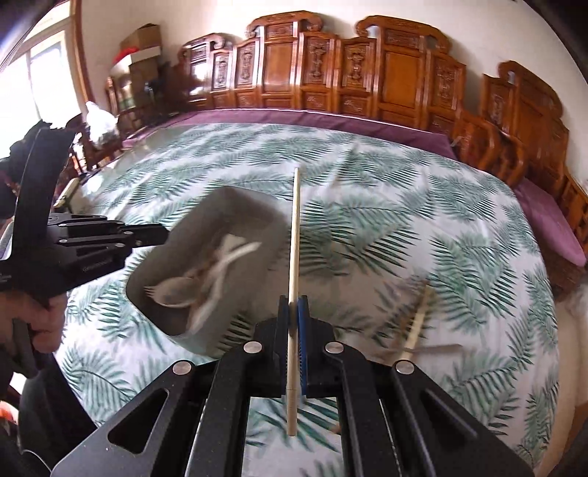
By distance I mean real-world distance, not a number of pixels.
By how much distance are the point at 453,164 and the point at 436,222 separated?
11.63 inches

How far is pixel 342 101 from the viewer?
1028 mm

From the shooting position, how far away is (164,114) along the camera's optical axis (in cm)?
138.7

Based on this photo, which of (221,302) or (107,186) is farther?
(107,186)

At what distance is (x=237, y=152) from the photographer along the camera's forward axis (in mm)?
509

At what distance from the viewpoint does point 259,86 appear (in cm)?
115.6

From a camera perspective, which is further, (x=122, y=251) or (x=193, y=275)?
(x=193, y=275)

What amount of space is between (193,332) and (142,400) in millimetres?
131

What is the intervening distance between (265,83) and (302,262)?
135.1 centimetres

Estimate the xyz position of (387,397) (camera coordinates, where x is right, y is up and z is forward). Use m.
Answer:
(0.034, -0.054, 0.063)

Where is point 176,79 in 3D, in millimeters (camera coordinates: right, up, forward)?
(-972, 1417, 1319)

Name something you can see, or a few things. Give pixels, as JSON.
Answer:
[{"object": "wooden chopstick", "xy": [294, 257]}]

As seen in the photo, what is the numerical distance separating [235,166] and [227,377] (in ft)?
1.532

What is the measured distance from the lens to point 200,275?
272 millimetres

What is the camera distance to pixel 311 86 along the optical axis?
1.041 m

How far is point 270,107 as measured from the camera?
3.994 feet

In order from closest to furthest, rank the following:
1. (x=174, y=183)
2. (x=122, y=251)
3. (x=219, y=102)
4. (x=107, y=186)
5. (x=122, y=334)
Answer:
(x=122, y=251), (x=122, y=334), (x=174, y=183), (x=107, y=186), (x=219, y=102)

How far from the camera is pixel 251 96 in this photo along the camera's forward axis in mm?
1212
